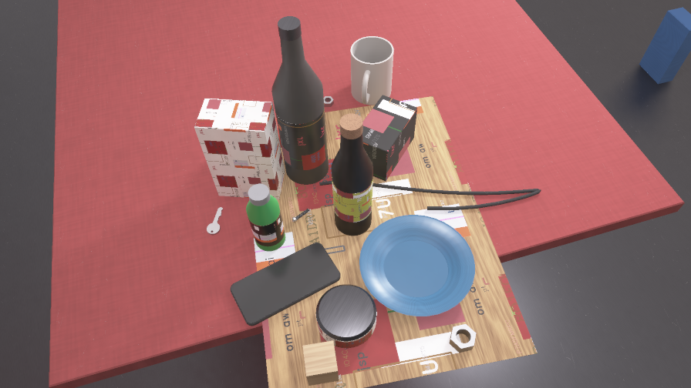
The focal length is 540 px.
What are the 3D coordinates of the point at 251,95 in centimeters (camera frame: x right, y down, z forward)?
(-18.6, -19.4, 105.8)

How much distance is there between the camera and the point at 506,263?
1859mm

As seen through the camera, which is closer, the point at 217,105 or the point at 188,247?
the point at 217,105

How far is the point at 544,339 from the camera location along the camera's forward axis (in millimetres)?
1698

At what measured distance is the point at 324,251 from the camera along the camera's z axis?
0.836 metres

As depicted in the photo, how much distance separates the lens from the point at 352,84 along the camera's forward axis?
1023 millimetres

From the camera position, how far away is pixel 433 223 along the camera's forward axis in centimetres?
85.0

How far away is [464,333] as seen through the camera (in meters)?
0.758

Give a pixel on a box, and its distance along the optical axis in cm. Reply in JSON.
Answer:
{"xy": [388, 134], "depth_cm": 88.3}

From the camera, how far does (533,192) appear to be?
898mm

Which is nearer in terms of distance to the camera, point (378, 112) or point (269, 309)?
point (269, 309)

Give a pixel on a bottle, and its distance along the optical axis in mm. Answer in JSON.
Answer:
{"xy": [352, 179], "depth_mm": 746}

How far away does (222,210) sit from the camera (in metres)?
0.896

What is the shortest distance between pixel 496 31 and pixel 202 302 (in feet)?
2.705

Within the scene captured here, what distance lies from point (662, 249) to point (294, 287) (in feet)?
5.255

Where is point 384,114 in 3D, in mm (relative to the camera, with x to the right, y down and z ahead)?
(66, -135, 910)

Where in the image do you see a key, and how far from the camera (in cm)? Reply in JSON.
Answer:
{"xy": [214, 225], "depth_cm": 87.5}

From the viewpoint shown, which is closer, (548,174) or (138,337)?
(138,337)

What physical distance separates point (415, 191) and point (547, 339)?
1.054m

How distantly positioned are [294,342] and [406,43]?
0.685 meters
